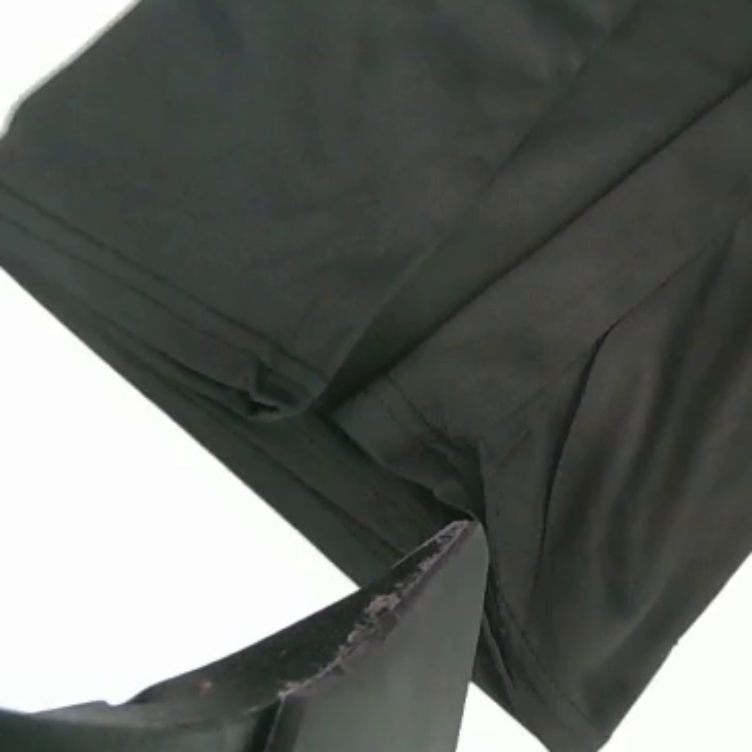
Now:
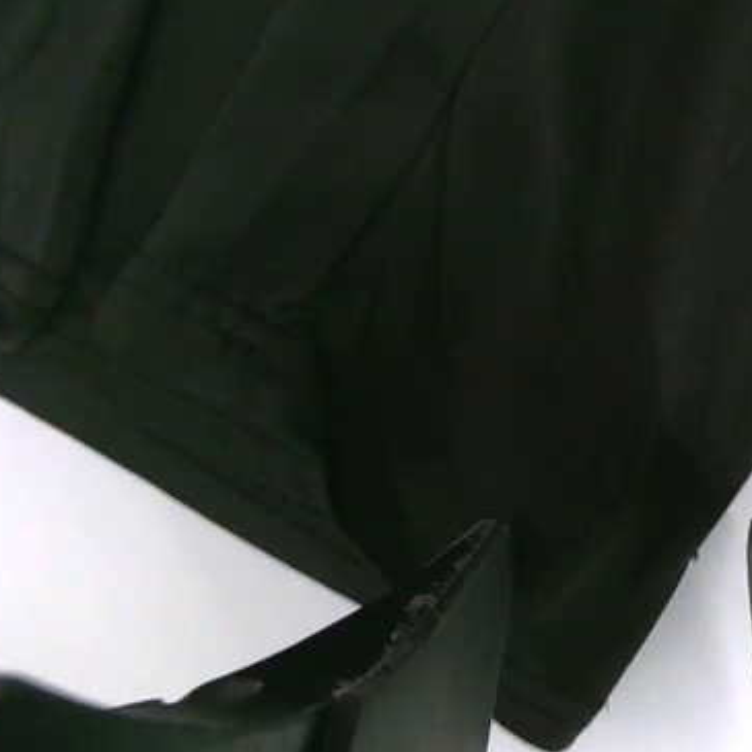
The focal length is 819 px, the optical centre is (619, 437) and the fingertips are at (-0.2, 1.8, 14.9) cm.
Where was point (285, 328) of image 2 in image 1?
[460, 448]
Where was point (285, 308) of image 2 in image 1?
[463, 436]
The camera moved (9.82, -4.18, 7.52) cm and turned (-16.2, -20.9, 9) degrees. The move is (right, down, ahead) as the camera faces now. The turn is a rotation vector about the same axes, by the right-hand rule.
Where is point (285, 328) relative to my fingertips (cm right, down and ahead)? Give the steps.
Same point in image 1: (460, 448)
Lens distortion: small
Corrected for the turn = (460, 448) rotated by (16.2, 20.9, -9) degrees = (747, 211)
Parallax in x = 747 - 285 = 462 px
Pixels from centre = 747 - 619 = 128 px
Depth = (focal length × move right - pixels from centre × move ahead) / parallax = (819 × 9.82 - 128 × 7.52) / 462 = (8042.58 - 962.56) / 462 = 7080.02 / 462 = 15.3 cm
Right of the camera = (x - centre x) × depth / focal length = (285 - 619) × 15.3 / 819 = -6.2 cm
Down from the camera = (y - centre y) × depth / focal length = (328 - 437) × 15.3 / 819 = -2.0 cm
From the fingertips = (right, down, depth) - fingertips = (-6.2, -2.0, 15.3) - (-0.2, 1.8, 14.9) = (-6.0, -3.8, 0.4) cm
Between the fingers? no
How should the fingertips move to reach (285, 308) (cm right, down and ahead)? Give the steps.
Same point in image 1: (463, 436)
Lens distortion: small
Corrected for the turn = (463, 436) rotated by (16.2, 20.9, -9) degrees = (748, 198)
Parallax in x = 748 - 285 = 463 px
Pixels from centre = 748 - 619 = 129 px
Depth = (focal length × move right - pixels from centre × move ahead) / parallax = (819 × 9.82 - 129 × 7.52) / 463 = (8042.58 - 970.08) / 463 = 7072.5 / 463 = 15.3 cm
Right of the camera = (x - centre x) × depth / focal length = (285 - 619) × 15.3 / 819 = -6.2 cm
Down from the camera = (y - centre y) × depth / focal length = (308 - 437) × 15.3 / 819 = -2.4 cm
From the fingertips = (right, down, depth) - fingertips = (-6.2, -2.4, 15.3) - (-0.2, 1.8, 14.9) = (-6.0, -4.2, 0.4) cm
Between the fingers? no
